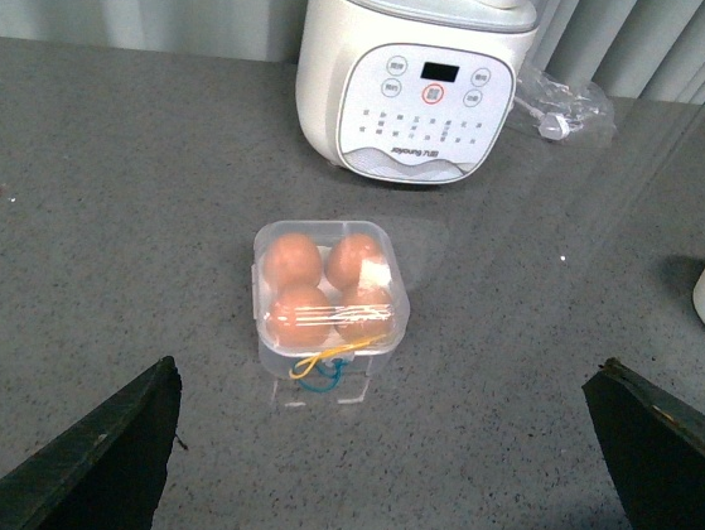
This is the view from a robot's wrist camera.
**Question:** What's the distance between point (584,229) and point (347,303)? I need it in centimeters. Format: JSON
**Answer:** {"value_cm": 33}

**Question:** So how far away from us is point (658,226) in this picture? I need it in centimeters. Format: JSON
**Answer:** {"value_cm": 57}

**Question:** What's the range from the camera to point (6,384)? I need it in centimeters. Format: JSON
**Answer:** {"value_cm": 30}

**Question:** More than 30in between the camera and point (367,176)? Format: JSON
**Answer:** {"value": false}

